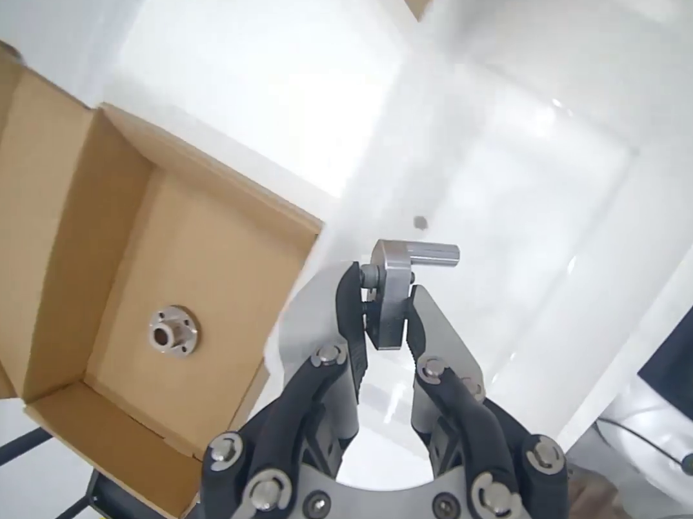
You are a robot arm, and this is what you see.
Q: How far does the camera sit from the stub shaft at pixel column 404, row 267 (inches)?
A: 5.0 inches
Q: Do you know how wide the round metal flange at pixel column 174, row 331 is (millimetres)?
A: 53 millimetres
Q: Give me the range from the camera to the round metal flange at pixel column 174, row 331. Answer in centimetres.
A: 31.1 centimetres
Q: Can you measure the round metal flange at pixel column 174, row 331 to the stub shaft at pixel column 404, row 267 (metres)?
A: 0.286 metres
